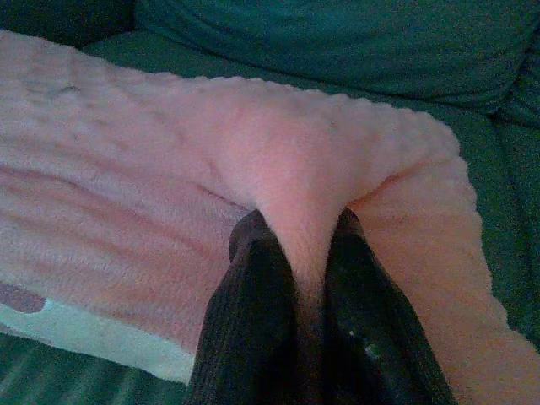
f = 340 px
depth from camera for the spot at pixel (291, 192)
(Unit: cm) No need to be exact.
Close to 7 cm.

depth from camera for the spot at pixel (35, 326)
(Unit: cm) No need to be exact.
Close to 10 cm.

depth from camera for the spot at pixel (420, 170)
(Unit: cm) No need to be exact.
Close to 13 cm.

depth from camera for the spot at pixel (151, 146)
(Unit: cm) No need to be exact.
Close to 12 cm.

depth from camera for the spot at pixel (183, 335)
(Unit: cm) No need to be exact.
Close to 8 cm.

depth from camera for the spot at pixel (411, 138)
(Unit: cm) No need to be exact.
Close to 14 cm.

